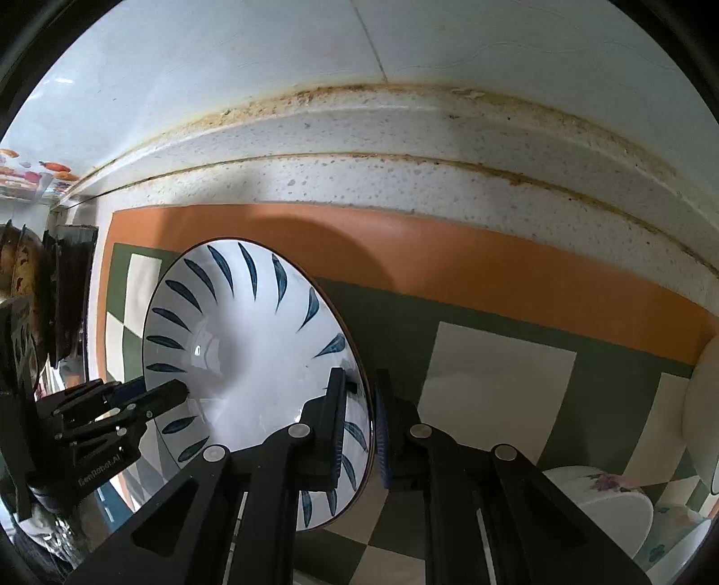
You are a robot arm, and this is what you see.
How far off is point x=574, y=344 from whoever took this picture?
around 10.3 cm
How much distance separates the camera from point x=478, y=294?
around 12.0 cm
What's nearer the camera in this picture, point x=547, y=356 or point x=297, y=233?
point x=547, y=356
